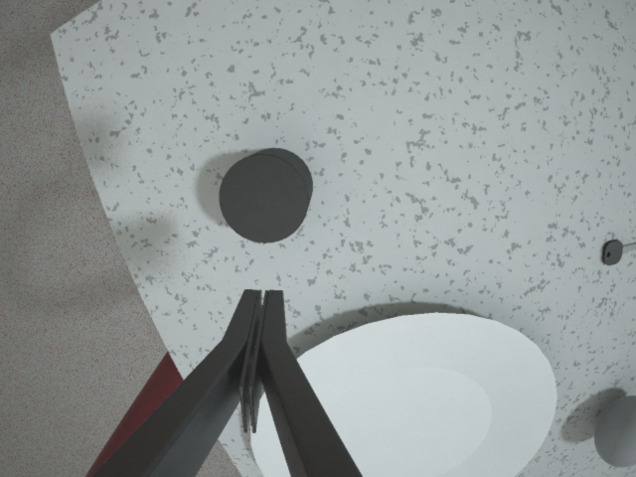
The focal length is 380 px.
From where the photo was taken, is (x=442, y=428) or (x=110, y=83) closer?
(x=110, y=83)

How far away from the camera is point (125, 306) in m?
1.275

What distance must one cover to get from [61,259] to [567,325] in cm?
152.8

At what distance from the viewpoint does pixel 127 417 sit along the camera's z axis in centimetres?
42.4

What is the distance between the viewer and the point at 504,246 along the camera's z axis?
8.89 inches

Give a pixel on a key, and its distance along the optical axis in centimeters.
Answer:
(618, 250), 21.8 centimeters

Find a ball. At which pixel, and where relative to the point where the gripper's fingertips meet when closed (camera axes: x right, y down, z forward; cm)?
[627,431], offset (27.5, 13.6, 10.4)

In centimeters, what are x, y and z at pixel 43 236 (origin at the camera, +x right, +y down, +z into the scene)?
(-104.7, -1.0, 120.6)

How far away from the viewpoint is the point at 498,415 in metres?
0.262

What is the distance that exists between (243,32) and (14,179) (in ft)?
4.831

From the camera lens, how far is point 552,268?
0.750 ft

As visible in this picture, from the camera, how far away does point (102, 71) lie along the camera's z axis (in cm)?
20.2

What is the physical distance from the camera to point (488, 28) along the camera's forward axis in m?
0.186

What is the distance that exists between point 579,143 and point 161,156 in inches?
10.42

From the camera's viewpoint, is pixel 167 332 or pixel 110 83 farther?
pixel 167 332

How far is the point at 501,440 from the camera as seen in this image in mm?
268

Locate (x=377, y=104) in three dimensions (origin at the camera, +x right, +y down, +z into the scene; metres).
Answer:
(0.034, -0.074, 0.204)

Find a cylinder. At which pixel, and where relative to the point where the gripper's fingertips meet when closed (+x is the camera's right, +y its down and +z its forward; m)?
(266, 195), offset (-0.009, -0.042, 0.071)

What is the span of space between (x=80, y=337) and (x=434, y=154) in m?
1.603

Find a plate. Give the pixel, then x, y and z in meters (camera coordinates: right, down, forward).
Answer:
[426, 397], at (0.081, 0.117, 0.260)

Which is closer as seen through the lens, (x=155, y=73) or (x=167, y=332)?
(x=155, y=73)
